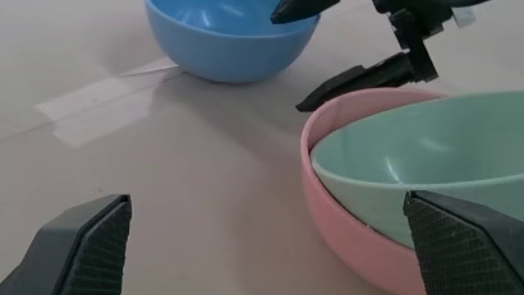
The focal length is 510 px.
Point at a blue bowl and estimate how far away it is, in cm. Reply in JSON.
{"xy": [231, 22], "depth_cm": 43.1}
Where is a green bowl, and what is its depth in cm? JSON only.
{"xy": [479, 164], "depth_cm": 26.7}
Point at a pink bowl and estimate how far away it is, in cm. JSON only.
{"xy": [377, 242], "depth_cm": 20.9}
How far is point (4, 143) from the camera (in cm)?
31.4
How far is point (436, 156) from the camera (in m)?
0.277
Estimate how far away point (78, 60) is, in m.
0.399
